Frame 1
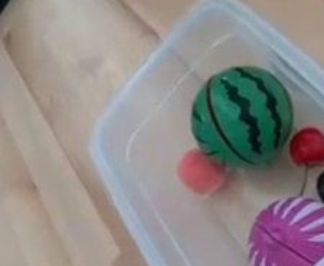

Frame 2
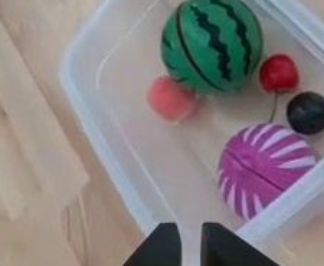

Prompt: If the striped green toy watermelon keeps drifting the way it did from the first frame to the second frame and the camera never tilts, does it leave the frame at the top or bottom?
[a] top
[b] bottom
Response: a

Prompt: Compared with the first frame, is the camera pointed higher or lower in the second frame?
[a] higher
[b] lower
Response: b

